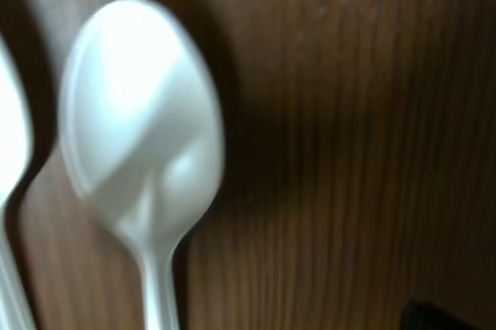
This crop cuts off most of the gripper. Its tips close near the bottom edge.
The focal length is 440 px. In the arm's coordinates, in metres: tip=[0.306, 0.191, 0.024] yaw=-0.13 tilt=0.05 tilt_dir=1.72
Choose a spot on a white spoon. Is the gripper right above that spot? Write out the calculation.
White spoon: at (141, 128)
Going straight down, the gripper lands at: (190, 239)
Offset right in the image ≈ -0.012 m
Offset up in the image ≈ 0.036 m
Image right, in the arm's axes = (cos(yaw), sin(yaw)) = (cos(-0.13), sin(-0.13)) = (0.992, -0.130)
Image up, in the arm's axes = (-sin(yaw), cos(yaw)) = (0.130, 0.992)
Move = offset right × image right + offset up × image up = -0.012 × (0.992, -0.130) + 0.036 × (0.130, 0.992) = (-0.007, 0.037) m
Target = tip + move = (0.306, 0.191) + (-0.007, 0.037) = (0.299, 0.228) m
Length of the move = √((-0.007)² + 0.037²) = 0.038 m
Lined up (within 0.02 m)? 0.038 ≥ 0.02, so no
